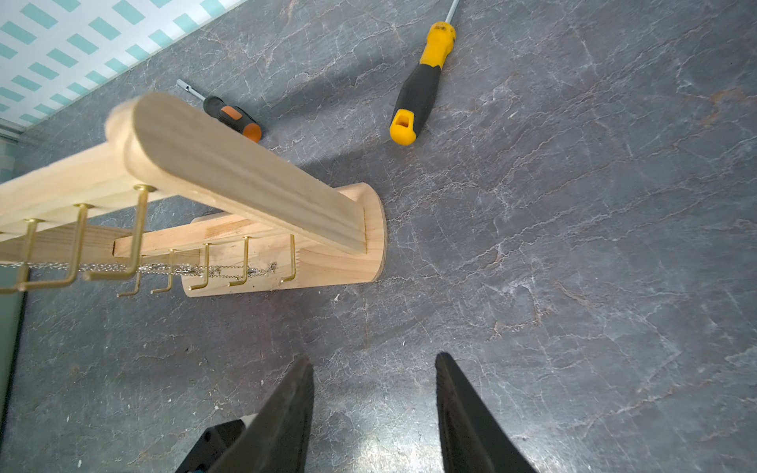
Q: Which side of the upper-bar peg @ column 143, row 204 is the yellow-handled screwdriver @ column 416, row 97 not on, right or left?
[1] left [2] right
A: [1] left
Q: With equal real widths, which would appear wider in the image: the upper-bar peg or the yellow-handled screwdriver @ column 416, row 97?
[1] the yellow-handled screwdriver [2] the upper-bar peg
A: [2] the upper-bar peg
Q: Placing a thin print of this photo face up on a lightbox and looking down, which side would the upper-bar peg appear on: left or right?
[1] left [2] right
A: [1] left
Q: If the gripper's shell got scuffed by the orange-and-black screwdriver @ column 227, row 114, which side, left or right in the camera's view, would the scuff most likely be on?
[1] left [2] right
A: [1] left
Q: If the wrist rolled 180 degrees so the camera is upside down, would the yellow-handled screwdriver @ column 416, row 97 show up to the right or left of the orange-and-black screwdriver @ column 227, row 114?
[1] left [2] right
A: [1] left
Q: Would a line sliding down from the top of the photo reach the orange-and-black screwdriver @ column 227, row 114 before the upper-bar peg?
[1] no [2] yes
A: [2] yes
